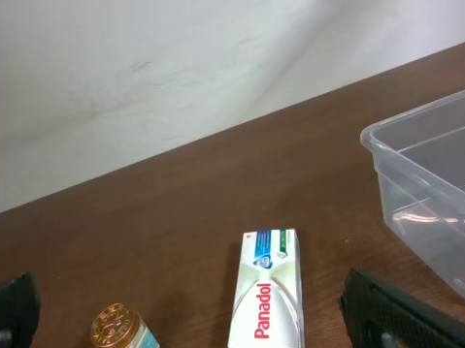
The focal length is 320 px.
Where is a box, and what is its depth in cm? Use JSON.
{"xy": [266, 318], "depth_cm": 23.4}
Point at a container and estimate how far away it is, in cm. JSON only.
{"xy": [119, 331], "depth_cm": 22.8}
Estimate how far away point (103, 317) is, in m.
0.247
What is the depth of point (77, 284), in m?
0.383
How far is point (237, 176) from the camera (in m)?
0.464
